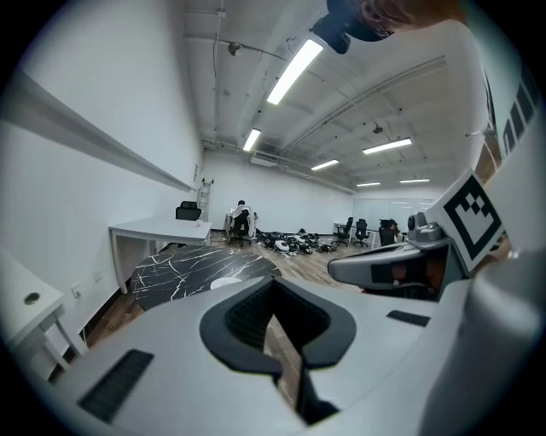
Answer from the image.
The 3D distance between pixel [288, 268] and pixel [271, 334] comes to 1.50 metres.
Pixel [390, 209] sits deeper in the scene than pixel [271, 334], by 3.78 metres.
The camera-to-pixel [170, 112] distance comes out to 1.28 metres.
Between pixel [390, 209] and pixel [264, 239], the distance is 5.78 metres.
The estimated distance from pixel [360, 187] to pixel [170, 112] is 7.90 metres.
